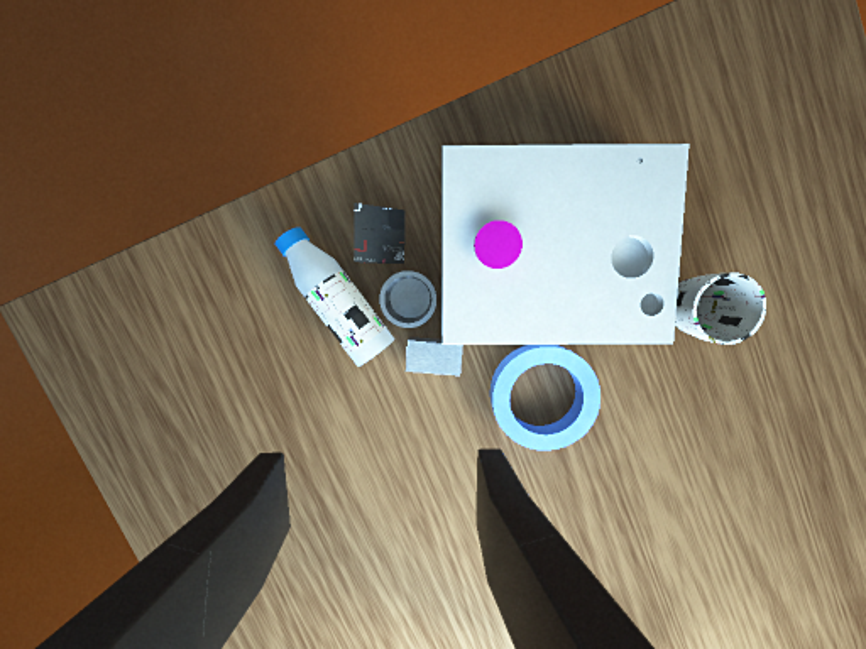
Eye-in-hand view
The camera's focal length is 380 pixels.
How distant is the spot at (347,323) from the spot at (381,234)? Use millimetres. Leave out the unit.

96

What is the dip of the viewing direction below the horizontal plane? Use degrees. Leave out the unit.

83

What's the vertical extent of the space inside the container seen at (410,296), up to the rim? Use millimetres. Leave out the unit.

25

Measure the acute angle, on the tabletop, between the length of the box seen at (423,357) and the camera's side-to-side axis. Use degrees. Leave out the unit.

5

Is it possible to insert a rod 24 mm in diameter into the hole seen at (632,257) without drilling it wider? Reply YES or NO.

YES

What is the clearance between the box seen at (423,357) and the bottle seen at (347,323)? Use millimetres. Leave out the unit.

13

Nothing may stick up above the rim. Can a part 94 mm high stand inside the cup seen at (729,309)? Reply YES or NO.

NO

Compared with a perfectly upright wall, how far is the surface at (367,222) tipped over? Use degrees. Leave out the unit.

54

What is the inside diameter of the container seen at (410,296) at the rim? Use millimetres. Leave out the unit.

47

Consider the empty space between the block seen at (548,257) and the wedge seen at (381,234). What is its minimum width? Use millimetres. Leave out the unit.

38

